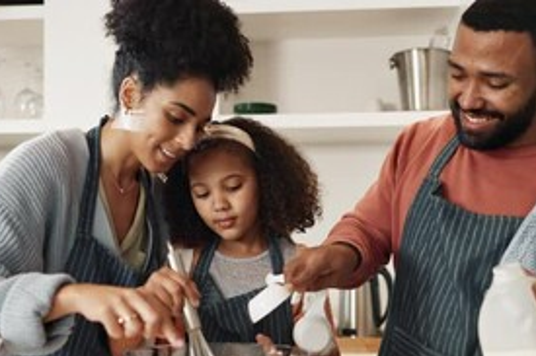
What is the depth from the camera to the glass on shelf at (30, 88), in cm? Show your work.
Opposite edges: (29, 61), (29, 118)
Real span across the line of sight ~ 17.7 cm
Span in the image = 118 - 61 = 57 px
Focal length ~ 810 px
Depth = focal length * real span / span in the image = 810 * 17.7 / 57 = 251.5 cm
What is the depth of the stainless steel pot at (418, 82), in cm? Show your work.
Opposite edges: (418, 47), (418, 110)
Real span across the line of sight ~ 17.8 cm
Span in the image = 110 - 47 = 63 px
Depth = focal length * real span / span in the image = 810 * 17.8 / 63 = 228.9 cm
